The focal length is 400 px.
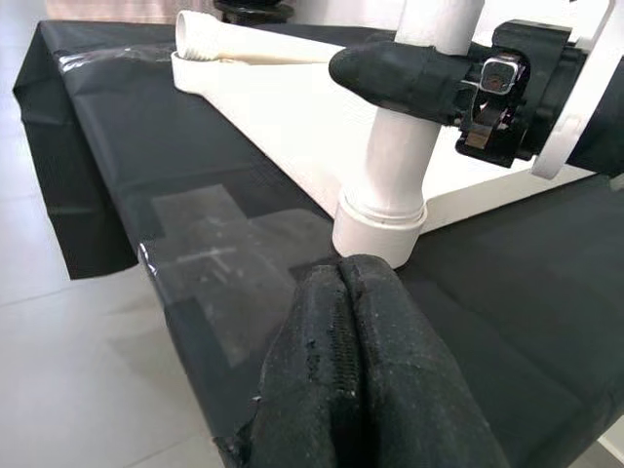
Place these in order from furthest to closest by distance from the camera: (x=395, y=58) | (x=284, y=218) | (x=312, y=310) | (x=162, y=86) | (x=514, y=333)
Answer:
1. (x=162, y=86)
2. (x=284, y=218)
3. (x=514, y=333)
4. (x=395, y=58)
5. (x=312, y=310)

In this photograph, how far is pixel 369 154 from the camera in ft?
0.738

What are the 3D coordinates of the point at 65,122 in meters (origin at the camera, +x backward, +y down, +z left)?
(-0.687, -0.201, 0.442)

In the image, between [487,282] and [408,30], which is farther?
[487,282]

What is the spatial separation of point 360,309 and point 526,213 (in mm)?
320

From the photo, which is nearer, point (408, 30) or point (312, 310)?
point (312, 310)

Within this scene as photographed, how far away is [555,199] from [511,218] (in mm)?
75

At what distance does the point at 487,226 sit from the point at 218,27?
343 millimetres

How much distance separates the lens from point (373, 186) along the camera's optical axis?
9.03 inches

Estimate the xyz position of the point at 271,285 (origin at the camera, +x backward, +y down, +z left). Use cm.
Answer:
(-22.6, 2.7, 2.7)

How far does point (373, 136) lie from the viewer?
21.7 centimetres

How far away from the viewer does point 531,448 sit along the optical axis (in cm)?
17.7

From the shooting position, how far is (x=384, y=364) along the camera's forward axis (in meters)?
0.061

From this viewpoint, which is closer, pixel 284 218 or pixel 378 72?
pixel 378 72

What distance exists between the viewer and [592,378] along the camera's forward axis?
0.693 ft

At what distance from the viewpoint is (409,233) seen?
0.237 meters

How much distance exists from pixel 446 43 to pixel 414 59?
15 mm

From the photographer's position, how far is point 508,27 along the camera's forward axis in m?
0.158

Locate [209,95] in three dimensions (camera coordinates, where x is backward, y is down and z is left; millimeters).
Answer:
(-425, -153, 118)

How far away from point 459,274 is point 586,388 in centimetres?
8.9

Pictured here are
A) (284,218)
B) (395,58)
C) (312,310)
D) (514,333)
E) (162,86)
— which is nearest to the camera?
(312,310)

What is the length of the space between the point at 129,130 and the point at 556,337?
0.366m

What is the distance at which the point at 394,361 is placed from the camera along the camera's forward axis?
6.1 centimetres
